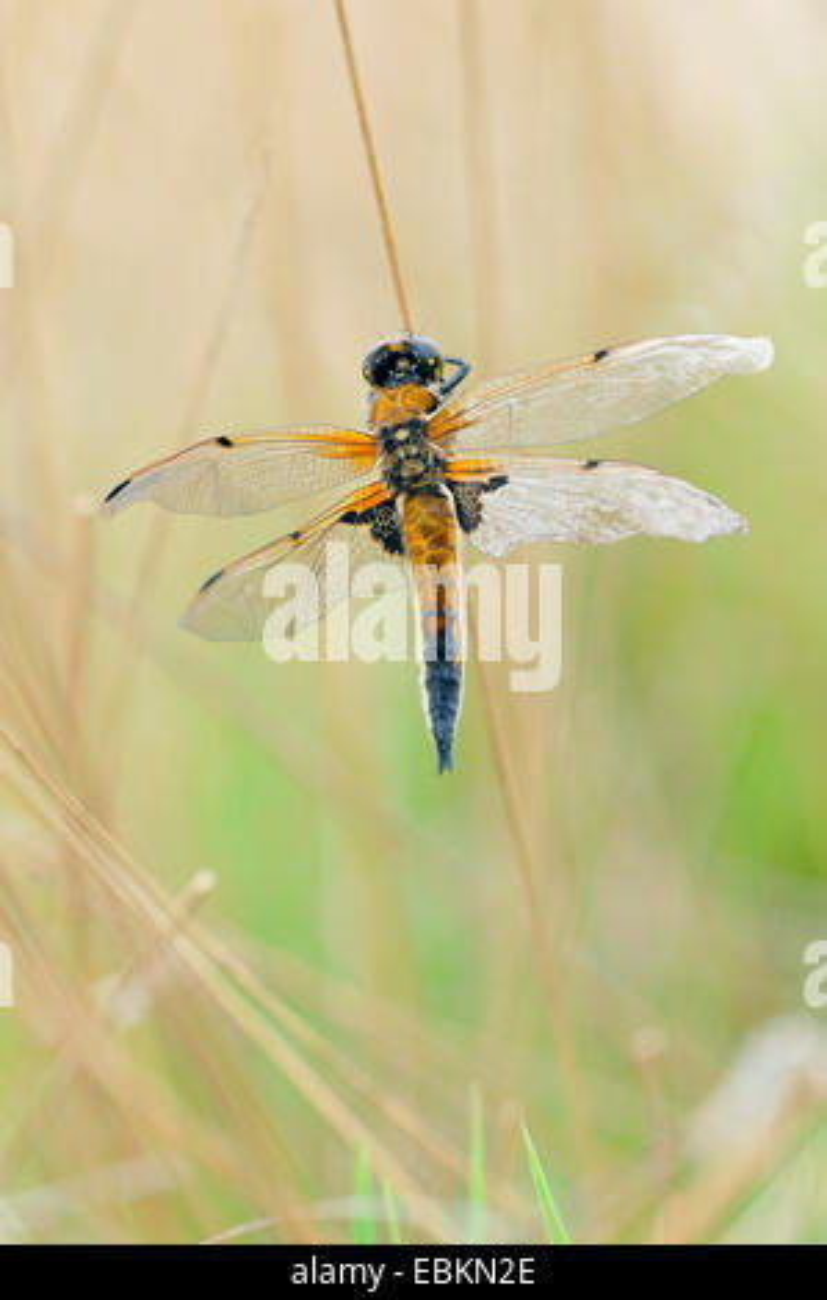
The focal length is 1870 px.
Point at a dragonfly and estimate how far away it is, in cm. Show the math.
Pixel: (449, 485)
Edges: (112, 513), (770, 363)
Apparent size = sqrt((770 - 112)^2 + (513 - 363)^2) = 675 px
Real size ≈ 7.4 cm
Depth = focal length * real size / apparent size = 1870 * 7.4 / 675 = 20.5 cm
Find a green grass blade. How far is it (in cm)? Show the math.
Pixel: (477, 1174)
Edges: (477, 1088), (477, 1243)
Apparent size = 1243 - 1088 = 155 px
Real size ≈ 1.5 cm
Depth = focal length * real size / apparent size = 1870 * 1.5 / 155 = 18.1 cm
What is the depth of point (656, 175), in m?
0.27
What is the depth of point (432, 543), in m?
0.20
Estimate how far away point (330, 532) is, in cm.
21.0
